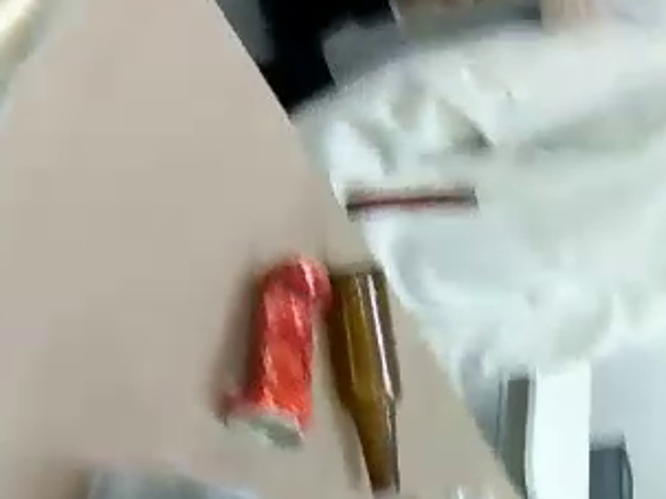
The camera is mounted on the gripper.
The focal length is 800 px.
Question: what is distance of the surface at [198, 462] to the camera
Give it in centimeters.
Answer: Approximately 48.3 centimeters.

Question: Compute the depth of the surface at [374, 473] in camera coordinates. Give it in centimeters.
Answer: Roughly 66.5 centimeters from the viewpoint.

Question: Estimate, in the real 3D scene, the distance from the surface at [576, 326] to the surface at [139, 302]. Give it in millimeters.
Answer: About 644 millimeters.

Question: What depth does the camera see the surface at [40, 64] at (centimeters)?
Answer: The surface at [40, 64] sits about 40.8 centimeters away.

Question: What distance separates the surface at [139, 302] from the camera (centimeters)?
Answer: It's about 45.7 centimeters away.

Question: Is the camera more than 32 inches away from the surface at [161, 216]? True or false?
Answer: false

